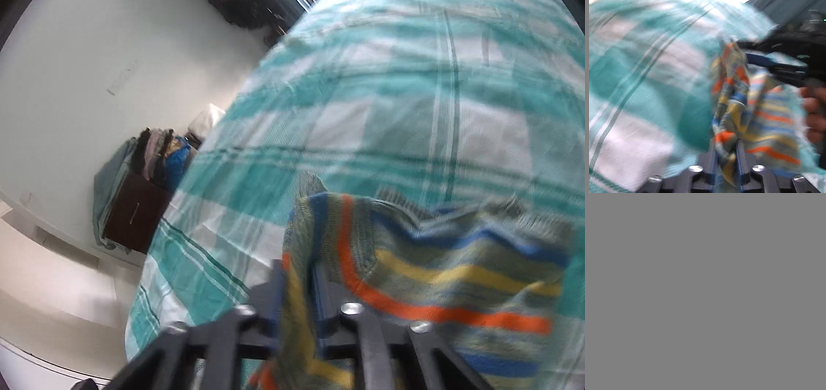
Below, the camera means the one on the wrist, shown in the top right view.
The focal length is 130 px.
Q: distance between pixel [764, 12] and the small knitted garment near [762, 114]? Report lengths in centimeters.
roughly 215.1cm
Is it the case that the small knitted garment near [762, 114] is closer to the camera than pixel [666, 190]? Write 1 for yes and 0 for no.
0
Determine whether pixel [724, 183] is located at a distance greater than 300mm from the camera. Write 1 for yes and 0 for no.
0
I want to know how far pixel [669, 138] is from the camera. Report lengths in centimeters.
roughly 14.0cm
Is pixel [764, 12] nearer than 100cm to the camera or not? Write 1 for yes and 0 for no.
0
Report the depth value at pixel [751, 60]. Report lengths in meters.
roughly 0.203m
